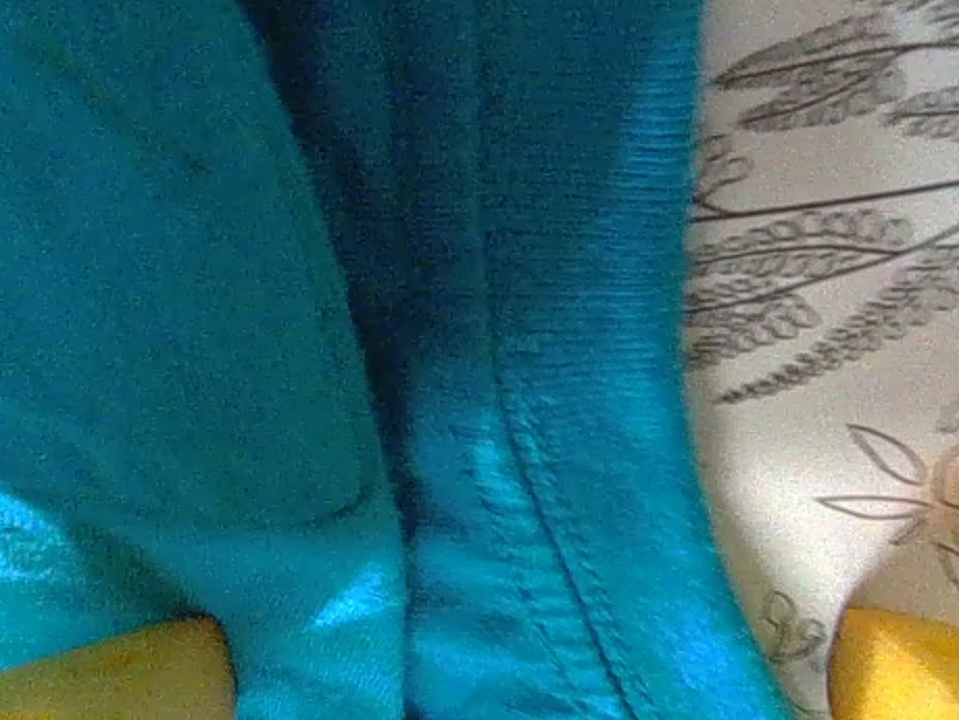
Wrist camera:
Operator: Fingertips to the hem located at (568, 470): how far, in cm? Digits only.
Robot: 2.8
